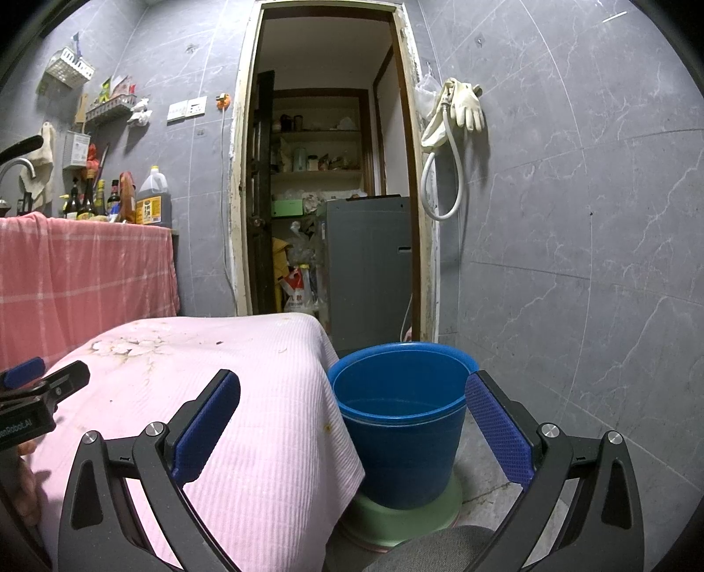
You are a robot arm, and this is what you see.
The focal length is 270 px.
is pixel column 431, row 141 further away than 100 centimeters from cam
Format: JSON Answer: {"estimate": false}
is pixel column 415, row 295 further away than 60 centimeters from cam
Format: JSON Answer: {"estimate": true}
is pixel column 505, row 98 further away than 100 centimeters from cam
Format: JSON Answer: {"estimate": false}
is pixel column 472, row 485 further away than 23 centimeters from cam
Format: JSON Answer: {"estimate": true}
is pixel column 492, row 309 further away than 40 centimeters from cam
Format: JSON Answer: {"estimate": true}
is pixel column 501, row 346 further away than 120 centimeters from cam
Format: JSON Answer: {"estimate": false}
